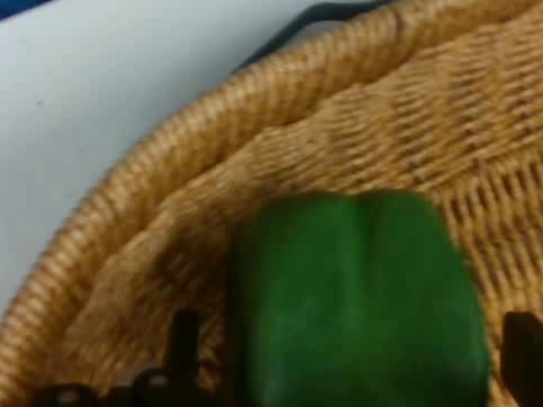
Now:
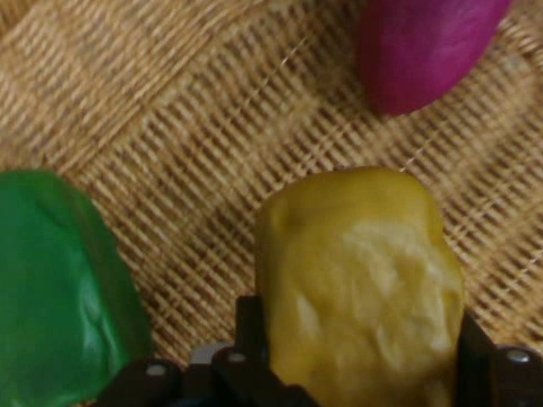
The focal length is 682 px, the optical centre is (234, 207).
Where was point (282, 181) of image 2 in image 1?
out of view
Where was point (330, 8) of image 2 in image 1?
out of view
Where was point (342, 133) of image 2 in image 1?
out of view
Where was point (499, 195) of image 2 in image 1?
out of view
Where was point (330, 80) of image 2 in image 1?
out of view
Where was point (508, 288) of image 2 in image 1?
out of view
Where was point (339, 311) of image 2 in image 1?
out of view
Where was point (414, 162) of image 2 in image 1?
out of view
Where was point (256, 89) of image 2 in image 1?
out of view
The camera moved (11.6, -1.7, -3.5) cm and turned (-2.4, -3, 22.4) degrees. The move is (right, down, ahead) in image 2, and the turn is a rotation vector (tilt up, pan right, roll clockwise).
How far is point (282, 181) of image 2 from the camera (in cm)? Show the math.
In image 1: out of view, so can't triangulate
Depth: about 26.2 cm
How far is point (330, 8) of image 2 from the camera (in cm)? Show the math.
In image 1: out of view, so can't triangulate
Depth: about 27.0 cm
